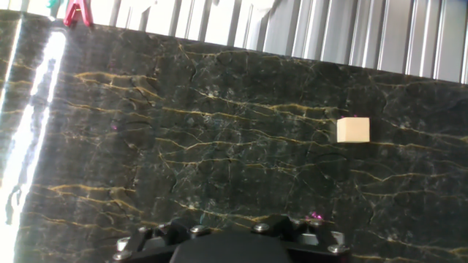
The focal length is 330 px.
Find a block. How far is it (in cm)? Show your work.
Location: (353, 127)
Edges: (337, 130), (369, 130)
Apparent span = 369 - 337 = 32 px
Real span ≈ 3.9 cm
Depth = focal length * real span / apparent span = 330 * 3.9 / 32 = 40.2 cm
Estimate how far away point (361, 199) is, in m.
0.43
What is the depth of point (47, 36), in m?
0.44
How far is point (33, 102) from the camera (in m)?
0.43
